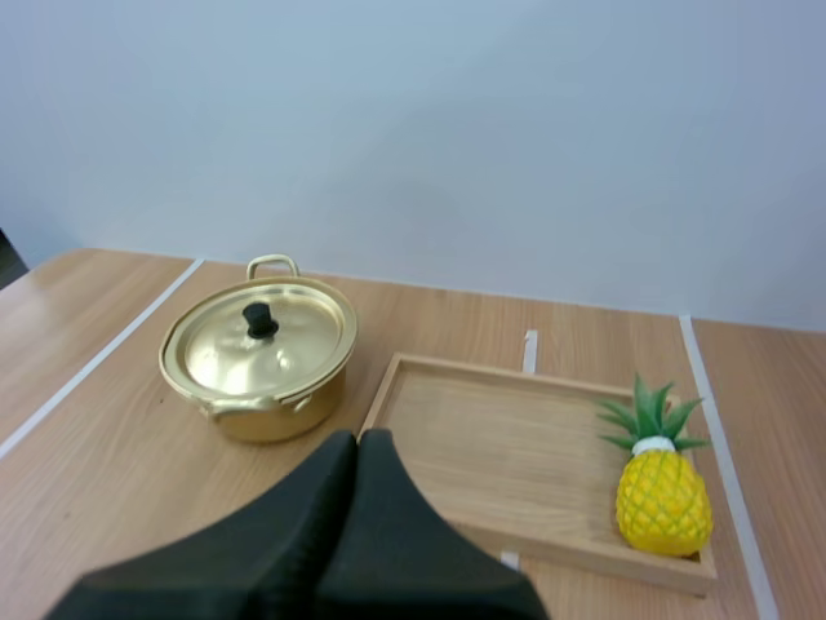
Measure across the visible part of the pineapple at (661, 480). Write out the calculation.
Real size ≈ 12.4 cm
Edge pixels: (646, 386), (673, 555)
Apparent size = √((673 − 646)² + (555 − 386)²) = 171 px
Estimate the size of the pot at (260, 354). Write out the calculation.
Real size ≈ 16.6 cm
Edge pixels: (207, 297), (334, 409)
Apparent size = √((334 − 207)² + (409 − 297)²) = 169 px
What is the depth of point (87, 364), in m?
0.527
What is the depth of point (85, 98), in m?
0.570
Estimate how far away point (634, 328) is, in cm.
54.6
